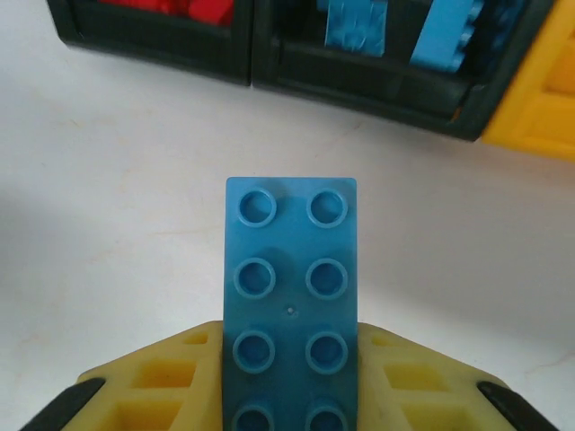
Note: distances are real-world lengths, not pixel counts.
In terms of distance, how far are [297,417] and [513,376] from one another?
0.154 m

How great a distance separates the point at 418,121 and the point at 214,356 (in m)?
0.153

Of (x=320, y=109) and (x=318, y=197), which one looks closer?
(x=318, y=197)

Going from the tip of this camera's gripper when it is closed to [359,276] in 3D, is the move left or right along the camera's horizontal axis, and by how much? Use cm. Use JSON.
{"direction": "right", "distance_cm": 3.9}

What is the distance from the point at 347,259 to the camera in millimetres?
82

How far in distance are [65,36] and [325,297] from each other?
0.726 ft

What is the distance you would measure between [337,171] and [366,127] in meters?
0.032

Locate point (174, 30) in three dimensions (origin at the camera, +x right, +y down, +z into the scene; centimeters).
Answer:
(-5.9, -9.8, 18.6)

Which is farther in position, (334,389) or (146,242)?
(146,242)

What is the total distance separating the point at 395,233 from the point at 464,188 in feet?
0.153

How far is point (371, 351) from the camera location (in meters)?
0.075

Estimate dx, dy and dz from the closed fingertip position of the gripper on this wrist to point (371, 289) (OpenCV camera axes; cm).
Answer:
(4.5, 0.7, 9.8)

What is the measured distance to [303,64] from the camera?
0.176m

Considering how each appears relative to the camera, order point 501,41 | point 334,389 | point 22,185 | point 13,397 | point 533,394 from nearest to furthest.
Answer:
point 334,389
point 501,41
point 533,394
point 13,397
point 22,185

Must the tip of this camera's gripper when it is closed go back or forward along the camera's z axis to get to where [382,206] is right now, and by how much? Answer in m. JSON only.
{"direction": "forward", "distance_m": 0.106}

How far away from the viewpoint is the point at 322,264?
0.269 ft

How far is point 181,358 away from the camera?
7.2cm

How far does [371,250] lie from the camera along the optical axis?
0.644 ft

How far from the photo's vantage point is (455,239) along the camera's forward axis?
193 mm

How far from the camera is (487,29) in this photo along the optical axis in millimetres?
169

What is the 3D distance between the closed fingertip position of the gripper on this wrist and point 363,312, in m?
0.107

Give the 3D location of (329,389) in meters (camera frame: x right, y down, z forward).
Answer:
(0.010, 0.039, 0.079)

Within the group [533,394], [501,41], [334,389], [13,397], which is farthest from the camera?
[13,397]

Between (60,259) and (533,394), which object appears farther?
(60,259)

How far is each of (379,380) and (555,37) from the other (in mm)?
153

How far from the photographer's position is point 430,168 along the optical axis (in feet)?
0.660

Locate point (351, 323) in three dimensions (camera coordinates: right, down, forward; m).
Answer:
(0.015, 0.025, 0.081)
